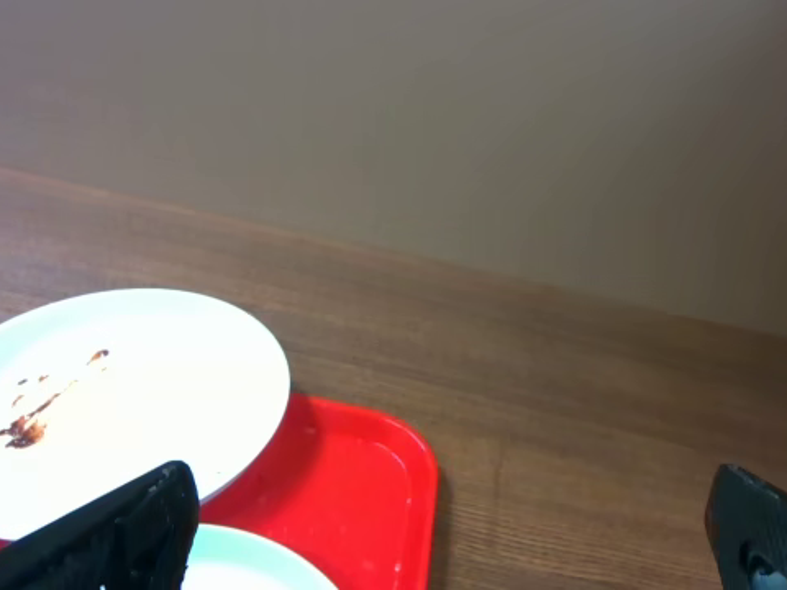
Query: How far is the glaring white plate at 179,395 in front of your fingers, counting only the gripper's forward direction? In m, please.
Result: 0.199m
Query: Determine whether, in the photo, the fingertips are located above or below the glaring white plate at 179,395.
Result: below
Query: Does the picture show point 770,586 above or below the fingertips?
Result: below
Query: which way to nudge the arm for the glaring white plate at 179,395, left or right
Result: left
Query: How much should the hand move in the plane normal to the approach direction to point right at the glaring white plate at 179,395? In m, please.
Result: left: 0.171m, down: 0.123m
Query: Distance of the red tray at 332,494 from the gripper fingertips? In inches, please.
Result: 9.3in
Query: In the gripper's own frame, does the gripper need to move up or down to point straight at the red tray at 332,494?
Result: down
